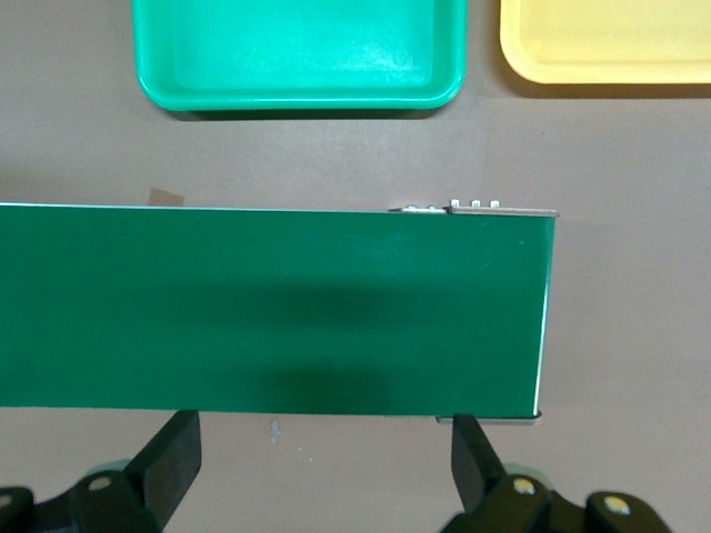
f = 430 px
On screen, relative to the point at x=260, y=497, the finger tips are higher.
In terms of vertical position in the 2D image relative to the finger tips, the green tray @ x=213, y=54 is further up.
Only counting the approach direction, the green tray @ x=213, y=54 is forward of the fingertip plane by 21.1 centimetres.
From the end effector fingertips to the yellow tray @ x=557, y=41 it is 35.0 centimetres.
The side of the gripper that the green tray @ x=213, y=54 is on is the left.
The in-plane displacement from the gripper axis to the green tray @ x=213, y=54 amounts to 10.5 centimetres left and 21.1 centimetres up.
